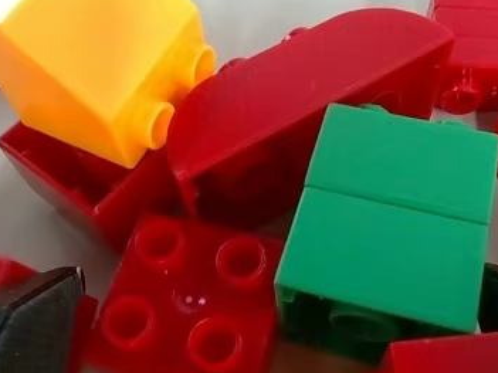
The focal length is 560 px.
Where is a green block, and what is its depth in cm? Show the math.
Pixel: (436, 168)
Opposite edges: (319, 141), (496, 179)
Size in the image = √((496 − 319)² + (179 − 141)²) = 181 px
Physical size ≈ 3.1 cm
Depth = focal length × physical size ÷ size in the image = 560 × 3.1 ÷ 181 = 9.6 cm
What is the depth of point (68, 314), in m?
0.085
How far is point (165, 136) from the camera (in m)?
0.103
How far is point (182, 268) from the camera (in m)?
0.100
